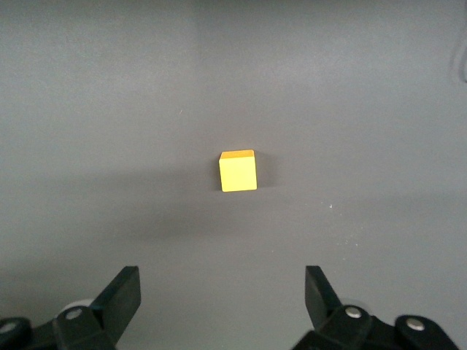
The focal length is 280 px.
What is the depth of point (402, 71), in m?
0.409
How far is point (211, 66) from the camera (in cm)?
41.3
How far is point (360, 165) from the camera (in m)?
0.450
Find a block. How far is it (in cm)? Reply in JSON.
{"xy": [237, 165], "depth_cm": 39.8}
